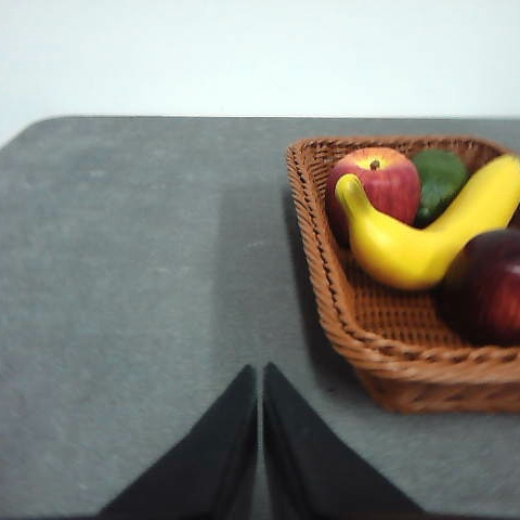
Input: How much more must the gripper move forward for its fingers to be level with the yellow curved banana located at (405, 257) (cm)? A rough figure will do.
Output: 18
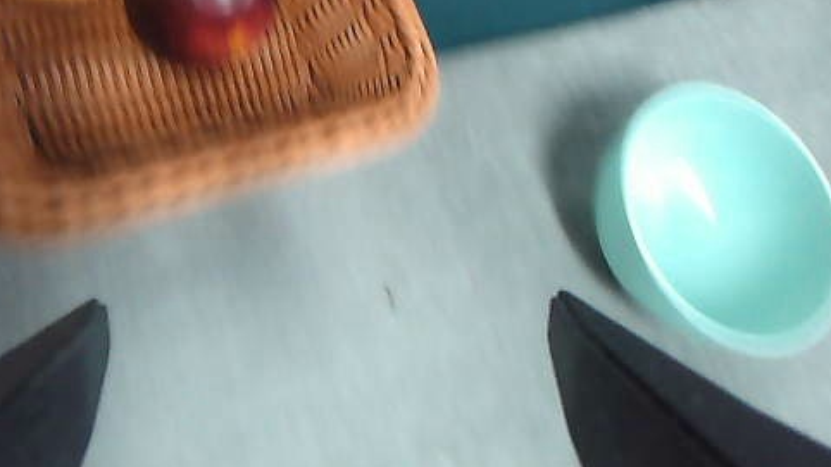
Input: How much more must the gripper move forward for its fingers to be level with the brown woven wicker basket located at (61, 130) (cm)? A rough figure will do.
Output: 20
